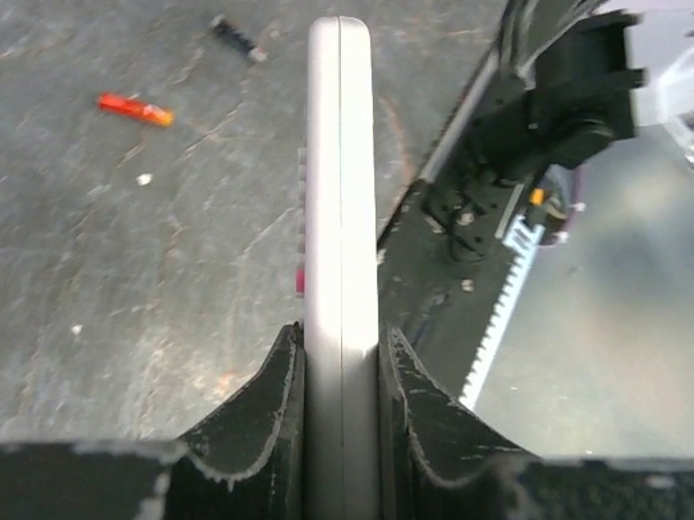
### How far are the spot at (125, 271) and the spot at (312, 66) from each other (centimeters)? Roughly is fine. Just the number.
23

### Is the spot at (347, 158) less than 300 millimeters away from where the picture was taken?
Yes

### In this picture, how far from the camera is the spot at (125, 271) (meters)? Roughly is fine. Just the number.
0.33

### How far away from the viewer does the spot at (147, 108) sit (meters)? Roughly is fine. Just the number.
0.35

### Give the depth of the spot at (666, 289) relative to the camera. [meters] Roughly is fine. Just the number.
0.61

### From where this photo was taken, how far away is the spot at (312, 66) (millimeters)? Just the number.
144

